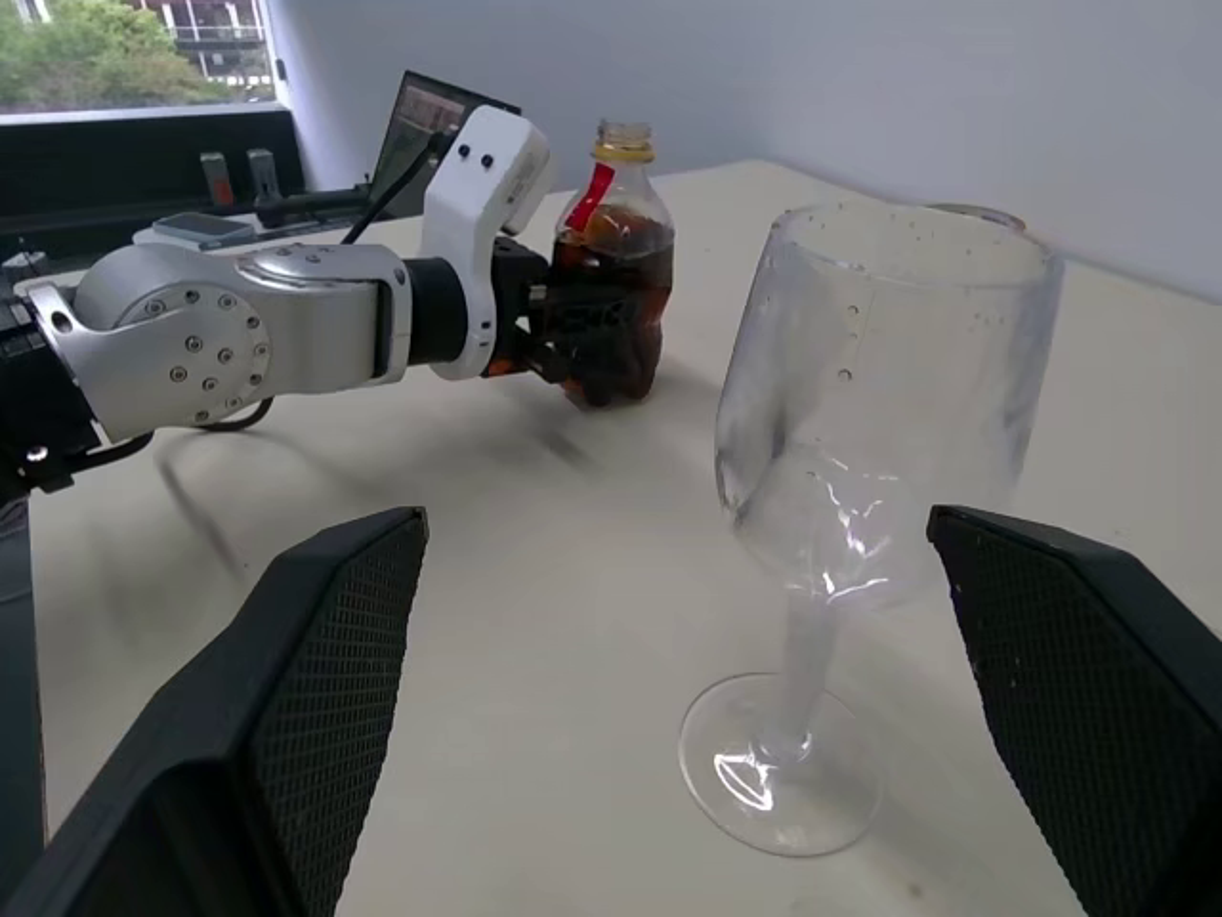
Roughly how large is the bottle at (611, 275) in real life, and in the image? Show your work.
Physical size ~ 14.9 cm
Edge pixels: (593, 406), (632, 125)
Size in the image = sqrt((632 - 593)**2 + (406 - 125)**2) = 284 px
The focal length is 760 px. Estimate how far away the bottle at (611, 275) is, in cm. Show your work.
Distance from the camera = focal length * physical size / size in the image = 760 * 14.9 / 284 = 39.9 cm
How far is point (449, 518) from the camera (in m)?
0.356
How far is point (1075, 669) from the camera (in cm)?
7.3
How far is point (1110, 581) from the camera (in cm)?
7.2
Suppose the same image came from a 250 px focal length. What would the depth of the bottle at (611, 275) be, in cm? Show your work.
Distance from the camera = focal length * physical size / size in the image = 250 * 14.9 / 284 = 13.1 cm
